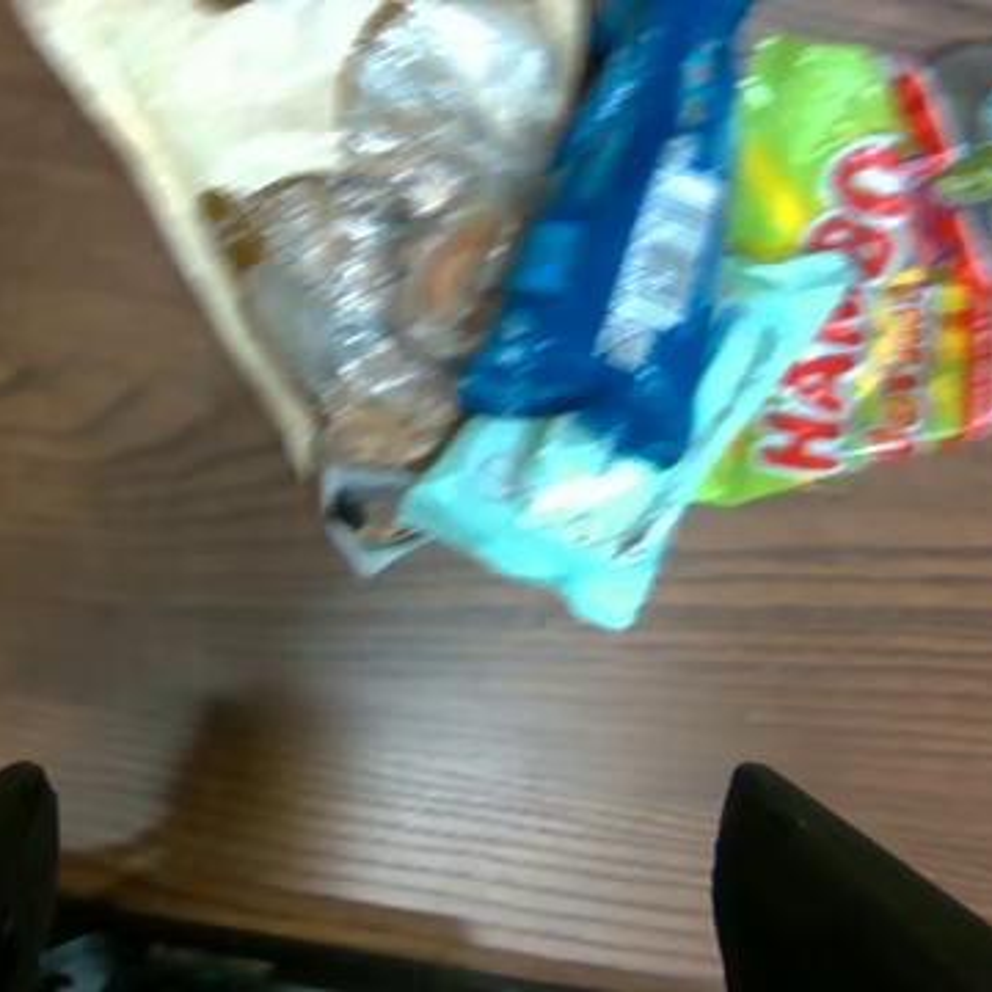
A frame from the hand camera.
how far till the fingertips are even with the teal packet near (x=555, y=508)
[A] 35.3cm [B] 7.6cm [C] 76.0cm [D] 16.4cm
[D] 16.4cm
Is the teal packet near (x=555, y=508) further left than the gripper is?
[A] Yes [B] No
[B] No
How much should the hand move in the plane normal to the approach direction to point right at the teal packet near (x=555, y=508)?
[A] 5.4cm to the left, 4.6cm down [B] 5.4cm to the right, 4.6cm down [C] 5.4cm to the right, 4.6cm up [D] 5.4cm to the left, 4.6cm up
[B] 5.4cm to the right, 4.6cm down
